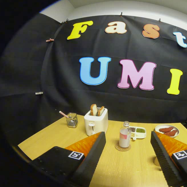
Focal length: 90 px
viewer distance to the bottle at 125,136	0.39 m.
farther from viewpoint the coaster at 123,149 vs the surface at 132,140	The surface at 132,140.
depth at the surface at 151,73	0.71 m.
